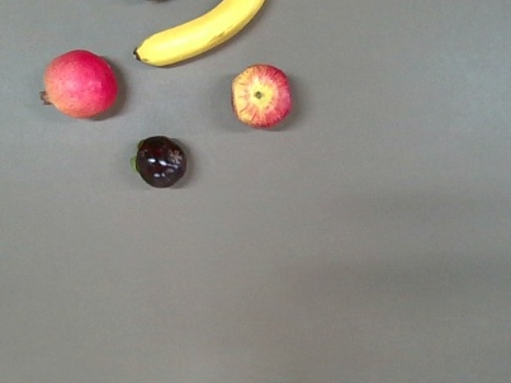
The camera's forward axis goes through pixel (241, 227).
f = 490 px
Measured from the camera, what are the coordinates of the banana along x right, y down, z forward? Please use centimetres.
(-5.7, -21.3, 55.3)
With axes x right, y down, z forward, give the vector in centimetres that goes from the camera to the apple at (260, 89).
(2.1, -15.0, 53.5)
